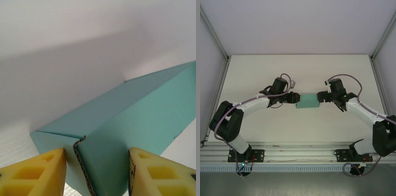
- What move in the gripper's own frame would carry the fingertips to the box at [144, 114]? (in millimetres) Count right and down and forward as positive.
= (+32, -14, +24)
